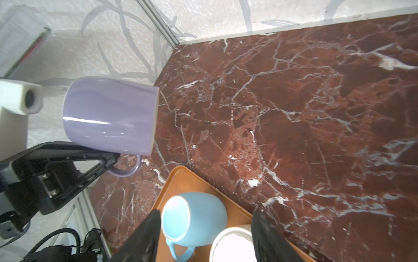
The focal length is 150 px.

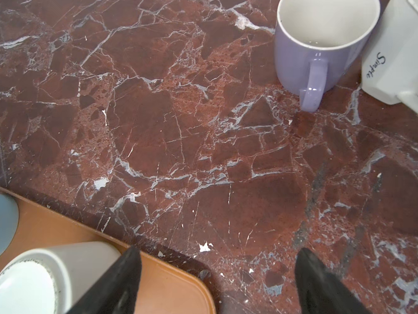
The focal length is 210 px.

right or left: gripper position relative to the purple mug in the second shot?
left
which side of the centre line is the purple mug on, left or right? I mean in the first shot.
left
